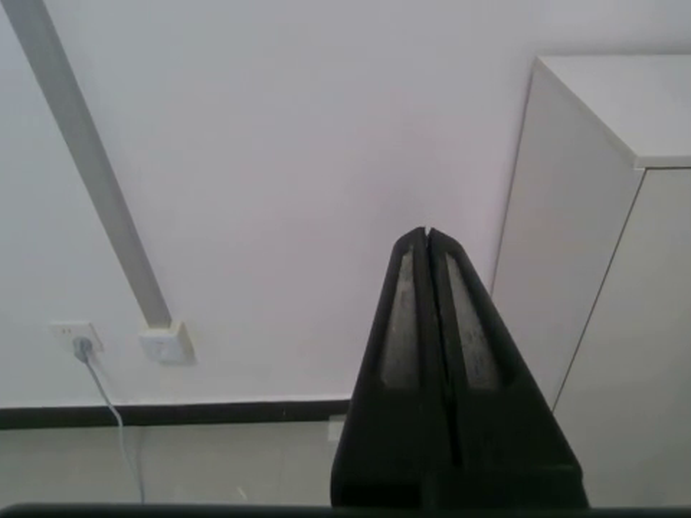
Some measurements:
straight-line distance the spot at (231, 429) to the spot at (602, 442) (centimetres): 70.0
can see the cabinet: True.
